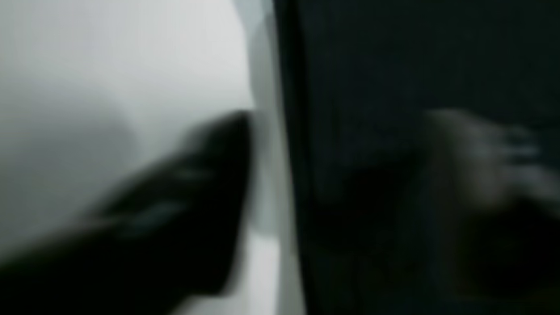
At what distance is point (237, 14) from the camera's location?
0.191 m

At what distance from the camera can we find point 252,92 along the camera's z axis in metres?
0.192

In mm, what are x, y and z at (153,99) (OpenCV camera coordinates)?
(-54, -25, 202)

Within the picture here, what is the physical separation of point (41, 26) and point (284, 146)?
12.0cm

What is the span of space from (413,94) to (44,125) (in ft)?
0.534

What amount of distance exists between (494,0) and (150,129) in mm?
151

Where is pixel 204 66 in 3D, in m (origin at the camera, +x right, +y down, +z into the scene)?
(-0.032, -0.039, 0.196)

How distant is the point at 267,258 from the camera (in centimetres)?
19.7

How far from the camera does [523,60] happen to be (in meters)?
0.141

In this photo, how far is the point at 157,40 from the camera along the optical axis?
200 millimetres

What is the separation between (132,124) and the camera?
205 mm

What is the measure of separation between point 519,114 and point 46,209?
0.203m

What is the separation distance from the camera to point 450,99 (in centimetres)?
14.5

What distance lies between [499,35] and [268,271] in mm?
135

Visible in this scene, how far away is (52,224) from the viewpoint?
0.708 feet

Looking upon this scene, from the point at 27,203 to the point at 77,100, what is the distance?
5.2cm

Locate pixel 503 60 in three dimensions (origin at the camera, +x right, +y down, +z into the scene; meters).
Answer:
(0.078, -0.034, 0.143)

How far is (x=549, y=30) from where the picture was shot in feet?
0.459
